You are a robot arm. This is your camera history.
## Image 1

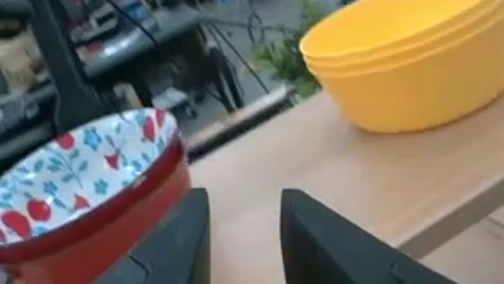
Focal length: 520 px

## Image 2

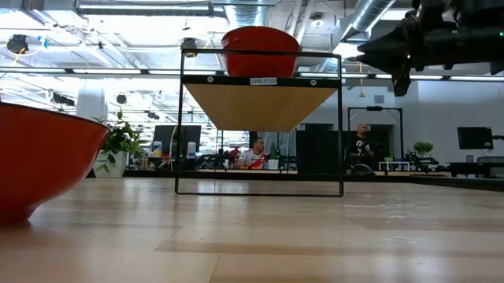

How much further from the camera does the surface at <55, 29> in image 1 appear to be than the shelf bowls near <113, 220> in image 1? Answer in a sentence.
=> Relative to the shelf bowls near <113, 220> in image 1, the surface at <55, 29> in image 1 is further back by 458 mm.
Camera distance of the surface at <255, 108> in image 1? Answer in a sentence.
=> The surface at <255, 108> in image 1 lies at roughly 861 mm from the camera.
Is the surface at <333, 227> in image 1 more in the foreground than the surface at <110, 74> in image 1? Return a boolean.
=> True
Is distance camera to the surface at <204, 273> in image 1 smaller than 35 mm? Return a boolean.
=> False
